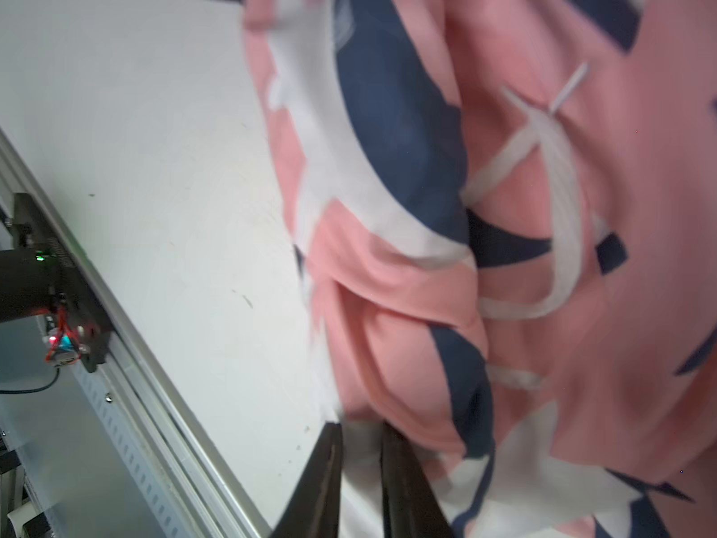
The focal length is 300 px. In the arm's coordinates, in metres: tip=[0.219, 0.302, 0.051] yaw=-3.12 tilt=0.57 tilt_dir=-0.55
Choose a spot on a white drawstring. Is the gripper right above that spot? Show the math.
White drawstring: pixel (543, 133)
Where the gripper would land: (354, 439)
Offset right in the picture ≈ 0.044 m
Offset up in the picture ≈ 0.087 m
Picture right, in the arm's axes = (cos(yaw), sin(yaw)) = (cos(-3.12), sin(-3.12)) = (-1.000, -0.022)
Picture up, in the arm's axes = (-sin(yaw), cos(yaw)) = (0.022, -1.000)
Move = offset right × picture right + offset up × picture up = 0.044 × (-1.000, -0.022) + 0.087 × (0.022, -1.000) = (-0.042, -0.088) m
New position = tip + move = (0.219, 0.302) + (-0.042, -0.088) = (0.177, 0.214) m
Length of the move = √((-0.042)² + (-0.088)²) = 0.098 m
Lined up (within 0.02 m)? 0.098 ≥ 0.02, so no
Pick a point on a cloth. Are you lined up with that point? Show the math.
Cloth: pixel (537, 230)
Where the gripper would land: (354, 439)
Offset right in the picture ≈ 0.045 m
Offset up in the picture ≈ 0.061 m
Picture right, in the arm's axes = (cos(yaw), sin(yaw)) = (cos(-3.12), sin(-3.12)) = (-1.000, -0.022)
Picture up, in the arm's axes = (-sin(yaw), cos(yaw)) = (0.022, -1.000)
Move = offset right × picture right + offset up × picture up = 0.045 × (-1.000, -0.022) + 0.061 × (0.022, -1.000) = (-0.044, -0.062) m
New position = tip + move = (0.219, 0.302) + (-0.044, -0.062) = (0.175, 0.240) m
Length of the move = √((-0.044)² + (-0.062)²) = 0.076 m
Lined up (within 0.02 m)? 0.076 ≥ 0.02, so no
